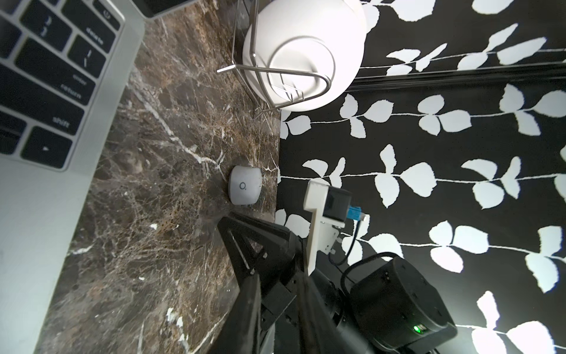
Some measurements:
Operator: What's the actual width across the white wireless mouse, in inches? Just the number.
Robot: 2.3
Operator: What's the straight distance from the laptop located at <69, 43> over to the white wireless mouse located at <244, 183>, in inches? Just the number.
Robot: 9.3
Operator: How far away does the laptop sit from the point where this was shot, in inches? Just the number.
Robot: 4.4
